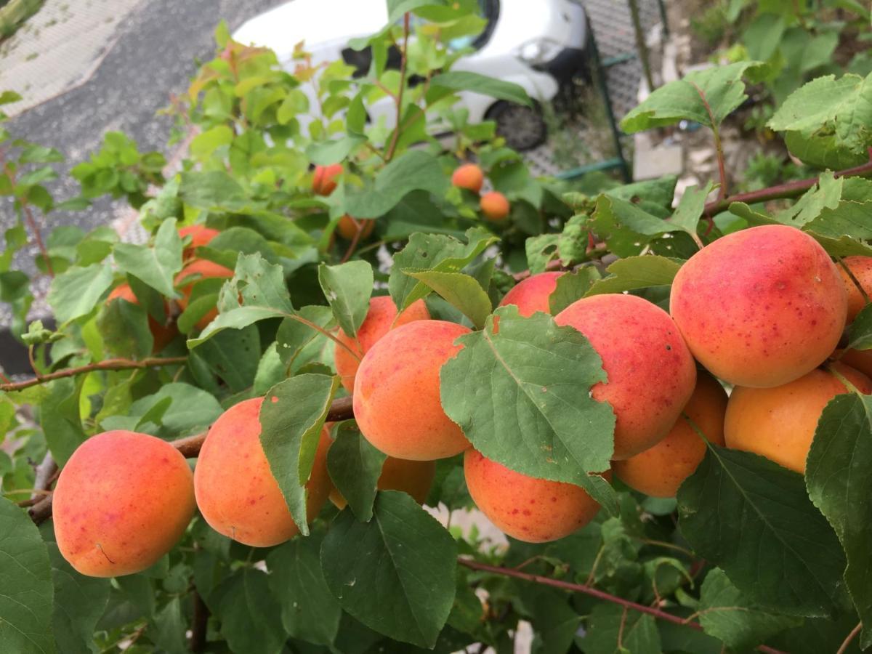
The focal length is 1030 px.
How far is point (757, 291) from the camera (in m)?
0.291
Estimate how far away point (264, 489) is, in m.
0.350
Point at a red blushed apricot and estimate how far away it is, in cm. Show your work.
Position in the image: (760, 305)
Endpoints: (671, 312), (846, 298)
Size in pixels = √((846 - 671)² + (312 - 298)²) = 176 px
Real size ≈ 5.0 cm
Distance = focal length × real size / size in pixels = 1030 × 5.0 / 176 = 29.3 cm
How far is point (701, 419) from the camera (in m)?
0.335
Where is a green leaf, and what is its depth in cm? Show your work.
Position in the image: (532, 400)
Endpoints: (471, 334), (615, 509)
Size in pixels = √((615 - 471)² + (509 - 334)²) = 227 px
Real size ≈ 6.5 cm
Distance = focal length × real size / size in pixels = 1030 × 6.5 / 227 = 29.5 cm
